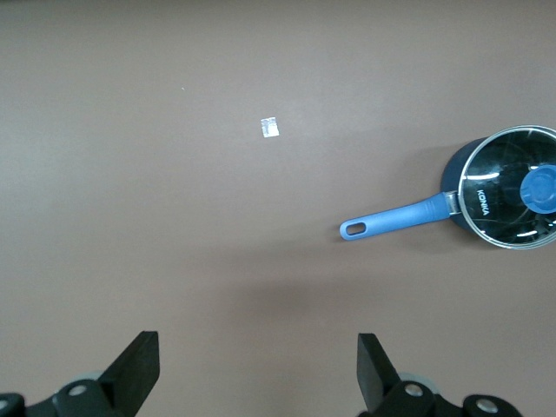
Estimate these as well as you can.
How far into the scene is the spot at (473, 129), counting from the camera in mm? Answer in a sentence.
The camera is 535 mm from the spot at (473, 129).

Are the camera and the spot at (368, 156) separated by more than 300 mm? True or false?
True

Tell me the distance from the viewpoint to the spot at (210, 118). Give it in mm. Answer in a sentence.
The spot at (210, 118) sits about 561 mm away.

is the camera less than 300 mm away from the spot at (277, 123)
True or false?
False

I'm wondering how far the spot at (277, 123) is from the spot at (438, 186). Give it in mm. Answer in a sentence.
They're about 282 mm apart.

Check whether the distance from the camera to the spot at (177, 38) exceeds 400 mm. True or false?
True

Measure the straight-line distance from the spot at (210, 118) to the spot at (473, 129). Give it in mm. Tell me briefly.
Approximately 426 mm.

